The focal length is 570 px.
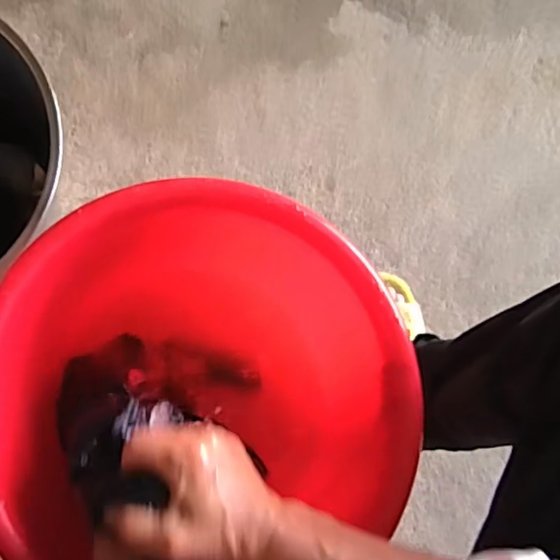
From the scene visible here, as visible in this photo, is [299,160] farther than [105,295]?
Yes

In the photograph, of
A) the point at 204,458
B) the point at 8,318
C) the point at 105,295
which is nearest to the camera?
the point at 204,458

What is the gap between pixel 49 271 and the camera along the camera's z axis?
45.0cm

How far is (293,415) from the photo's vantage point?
64.2cm

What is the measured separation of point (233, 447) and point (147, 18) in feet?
2.313

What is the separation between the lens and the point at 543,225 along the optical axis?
91.6cm

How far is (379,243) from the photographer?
33.81 inches

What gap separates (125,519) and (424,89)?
0.783 metres

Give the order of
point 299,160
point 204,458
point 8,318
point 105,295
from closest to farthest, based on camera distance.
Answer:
1. point 204,458
2. point 8,318
3. point 105,295
4. point 299,160

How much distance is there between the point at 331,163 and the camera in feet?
2.866

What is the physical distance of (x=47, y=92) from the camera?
1.718 ft

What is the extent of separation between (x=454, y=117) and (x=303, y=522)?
71.8 centimetres

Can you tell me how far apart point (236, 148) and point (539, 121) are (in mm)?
479

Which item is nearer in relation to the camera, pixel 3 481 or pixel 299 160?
pixel 3 481

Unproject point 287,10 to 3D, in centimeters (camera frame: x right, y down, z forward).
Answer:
(1.0, -41.3, 90.0)

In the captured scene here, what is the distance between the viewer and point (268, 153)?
0.857m

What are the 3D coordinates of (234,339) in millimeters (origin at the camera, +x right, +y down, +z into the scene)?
(-54, 69, 659)

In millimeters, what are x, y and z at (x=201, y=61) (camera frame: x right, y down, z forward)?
(-119, -329, 866)

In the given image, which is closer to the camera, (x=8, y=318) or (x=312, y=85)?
(x=8, y=318)

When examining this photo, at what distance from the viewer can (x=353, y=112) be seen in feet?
2.921

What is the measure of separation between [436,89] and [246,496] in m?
0.742

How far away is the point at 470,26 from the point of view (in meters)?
0.944

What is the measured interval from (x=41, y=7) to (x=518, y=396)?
82.5 centimetres
